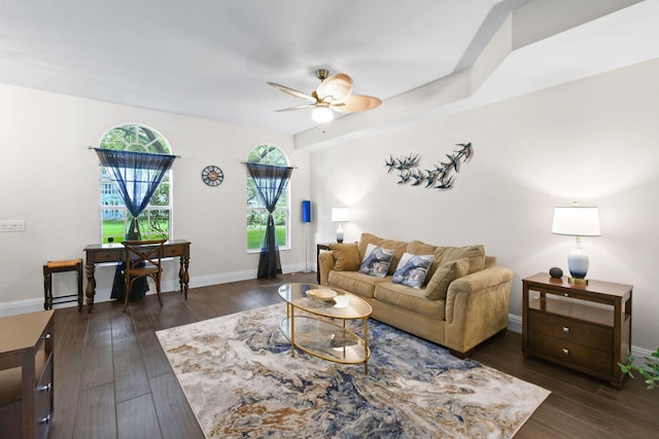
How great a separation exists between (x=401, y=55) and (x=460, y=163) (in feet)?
4.91

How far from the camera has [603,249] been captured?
2.61 meters

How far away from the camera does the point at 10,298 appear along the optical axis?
361 cm

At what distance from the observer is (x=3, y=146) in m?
3.54

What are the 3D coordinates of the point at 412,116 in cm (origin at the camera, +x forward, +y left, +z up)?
(376, -104, 129)

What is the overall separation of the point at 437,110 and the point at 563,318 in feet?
7.97

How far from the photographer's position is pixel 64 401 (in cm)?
200

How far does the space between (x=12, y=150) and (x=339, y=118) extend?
4.17 m

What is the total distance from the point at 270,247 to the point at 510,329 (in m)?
3.81

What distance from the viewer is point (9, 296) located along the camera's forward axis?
3605 millimetres

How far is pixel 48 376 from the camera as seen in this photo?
170 cm

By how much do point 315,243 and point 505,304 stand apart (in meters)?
3.72

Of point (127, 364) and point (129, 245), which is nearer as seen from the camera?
point (127, 364)

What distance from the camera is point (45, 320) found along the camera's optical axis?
1.57 m

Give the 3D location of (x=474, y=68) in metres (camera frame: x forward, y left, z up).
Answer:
(2.97, -1.43, 1.50)

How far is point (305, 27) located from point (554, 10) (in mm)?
1745

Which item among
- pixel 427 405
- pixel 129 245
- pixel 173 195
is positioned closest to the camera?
pixel 427 405

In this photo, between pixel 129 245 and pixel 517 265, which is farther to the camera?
pixel 129 245

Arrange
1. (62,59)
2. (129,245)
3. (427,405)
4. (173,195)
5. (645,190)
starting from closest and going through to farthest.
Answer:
(427,405) → (645,190) → (62,59) → (129,245) → (173,195)

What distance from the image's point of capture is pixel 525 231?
3080 millimetres

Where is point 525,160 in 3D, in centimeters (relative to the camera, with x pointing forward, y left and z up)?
(307, -200, 60)

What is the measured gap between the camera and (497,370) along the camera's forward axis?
241cm

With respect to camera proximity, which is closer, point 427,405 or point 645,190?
point 427,405
